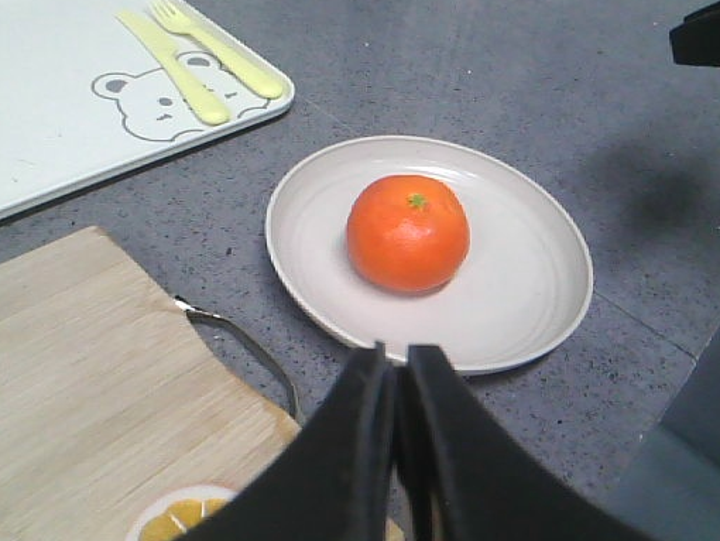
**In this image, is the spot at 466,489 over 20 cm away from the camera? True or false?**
False.

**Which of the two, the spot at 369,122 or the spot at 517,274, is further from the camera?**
The spot at 369,122.

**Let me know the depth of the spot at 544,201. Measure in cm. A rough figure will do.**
46 cm.

